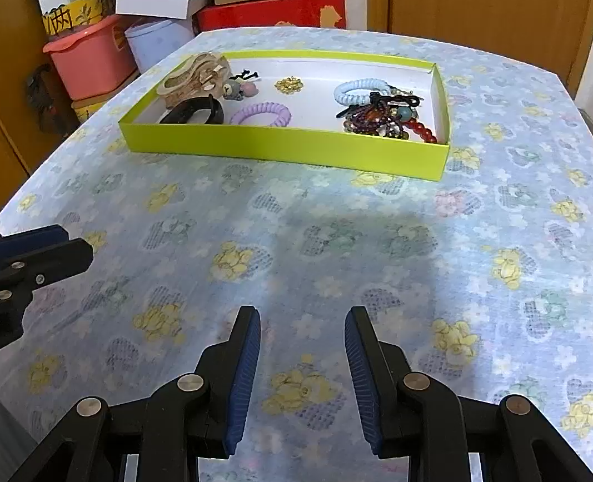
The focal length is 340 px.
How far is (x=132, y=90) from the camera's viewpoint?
0.38m

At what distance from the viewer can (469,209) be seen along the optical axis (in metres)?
0.21

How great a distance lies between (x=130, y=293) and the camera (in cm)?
19.4

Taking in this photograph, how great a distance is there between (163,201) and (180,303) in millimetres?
91

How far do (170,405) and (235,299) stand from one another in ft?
0.39

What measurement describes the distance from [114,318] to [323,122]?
223mm

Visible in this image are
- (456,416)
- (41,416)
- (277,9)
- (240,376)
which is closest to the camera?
(456,416)

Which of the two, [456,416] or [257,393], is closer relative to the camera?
[456,416]

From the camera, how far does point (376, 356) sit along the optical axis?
8.9 centimetres

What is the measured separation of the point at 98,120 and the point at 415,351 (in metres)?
0.40

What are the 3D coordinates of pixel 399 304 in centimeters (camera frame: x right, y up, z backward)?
(5.6, -3.5, -17.6)

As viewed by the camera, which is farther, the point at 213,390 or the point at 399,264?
the point at 399,264

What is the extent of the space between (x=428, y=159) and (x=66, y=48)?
3.054 ft

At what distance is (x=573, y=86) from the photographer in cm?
93.1

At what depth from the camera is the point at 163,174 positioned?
261mm

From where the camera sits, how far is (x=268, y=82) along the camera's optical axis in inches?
13.31

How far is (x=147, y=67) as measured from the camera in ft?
2.52

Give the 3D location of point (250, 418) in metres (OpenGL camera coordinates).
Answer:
(-0.022, -0.084, -0.146)

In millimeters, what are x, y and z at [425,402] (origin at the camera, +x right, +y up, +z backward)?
(30, -37, -69)

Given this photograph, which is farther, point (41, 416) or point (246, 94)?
point (246, 94)

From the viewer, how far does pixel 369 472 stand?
12.5 centimetres

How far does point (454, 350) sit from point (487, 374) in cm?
2.3

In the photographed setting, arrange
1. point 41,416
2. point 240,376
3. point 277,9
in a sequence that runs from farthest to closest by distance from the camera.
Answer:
point 277,9
point 41,416
point 240,376
